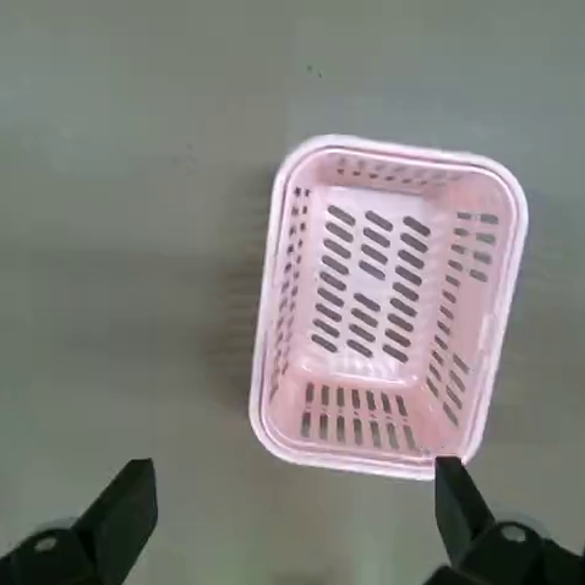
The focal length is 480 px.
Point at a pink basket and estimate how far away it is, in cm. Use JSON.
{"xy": [395, 241], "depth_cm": 52.1}
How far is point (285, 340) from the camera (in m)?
0.483
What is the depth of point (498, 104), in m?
0.493
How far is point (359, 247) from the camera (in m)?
0.522
